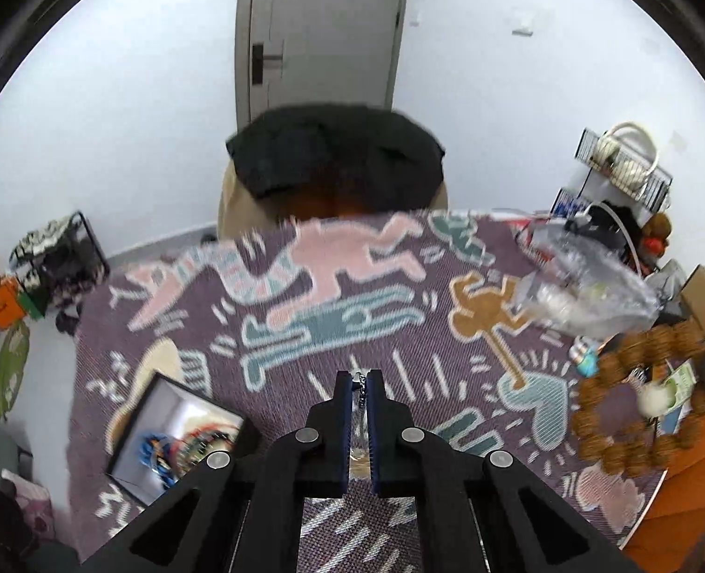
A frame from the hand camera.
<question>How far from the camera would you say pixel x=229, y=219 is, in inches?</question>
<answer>I'd estimate 21.4in.</answer>
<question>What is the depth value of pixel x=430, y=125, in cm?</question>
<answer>About 124.6cm.</answer>
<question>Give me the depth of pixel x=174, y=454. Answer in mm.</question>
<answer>Maybe 190mm.</answer>
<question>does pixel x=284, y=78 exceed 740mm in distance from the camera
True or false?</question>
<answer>true</answer>
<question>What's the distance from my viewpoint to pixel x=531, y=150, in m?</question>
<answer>Its depth is about 0.787m.</answer>
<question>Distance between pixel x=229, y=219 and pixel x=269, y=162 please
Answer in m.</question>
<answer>Roughly 0.143m in a straight line.</answer>
